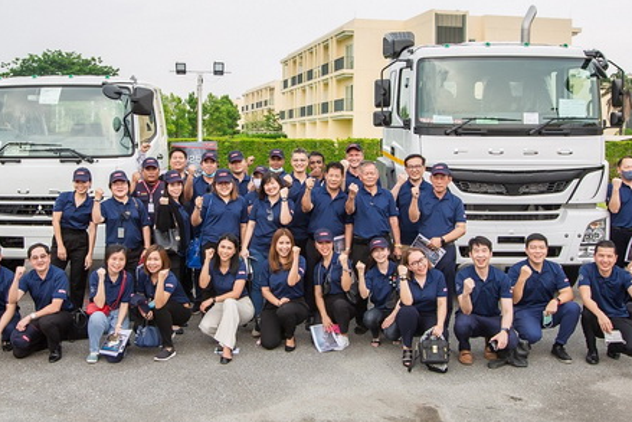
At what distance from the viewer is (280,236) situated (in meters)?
6.74

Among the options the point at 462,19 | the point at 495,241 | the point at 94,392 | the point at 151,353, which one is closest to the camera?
the point at 94,392

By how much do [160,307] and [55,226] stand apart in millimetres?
1636

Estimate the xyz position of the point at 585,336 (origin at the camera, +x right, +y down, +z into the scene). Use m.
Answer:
(2.37, 1.10, 6.72)

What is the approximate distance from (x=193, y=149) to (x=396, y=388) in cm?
585

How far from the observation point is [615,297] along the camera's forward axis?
6.67 m

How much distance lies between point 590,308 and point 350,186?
2.47 metres

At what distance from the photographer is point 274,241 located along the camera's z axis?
6.81 m

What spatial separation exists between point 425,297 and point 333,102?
148ft

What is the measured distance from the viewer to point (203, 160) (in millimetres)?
8184

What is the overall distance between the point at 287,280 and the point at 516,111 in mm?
3288

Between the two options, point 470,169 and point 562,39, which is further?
point 562,39

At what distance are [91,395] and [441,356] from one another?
2737 mm

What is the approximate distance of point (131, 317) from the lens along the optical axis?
6.53 m

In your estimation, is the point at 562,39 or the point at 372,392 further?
the point at 562,39

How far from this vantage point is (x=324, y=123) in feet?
173

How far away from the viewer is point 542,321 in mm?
6661

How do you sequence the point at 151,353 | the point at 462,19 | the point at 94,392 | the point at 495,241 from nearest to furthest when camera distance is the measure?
the point at 94,392, the point at 151,353, the point at 495,241, the point at 462,19

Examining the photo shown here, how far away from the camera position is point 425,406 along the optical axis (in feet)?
17.3

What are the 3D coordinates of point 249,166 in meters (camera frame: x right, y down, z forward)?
(-0.96, -0.64, 10.44)

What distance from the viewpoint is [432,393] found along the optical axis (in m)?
5.55

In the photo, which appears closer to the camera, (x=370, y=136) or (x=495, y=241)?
(x=495, y=241)

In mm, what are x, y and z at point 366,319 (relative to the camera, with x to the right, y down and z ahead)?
(455, 997, 6912)
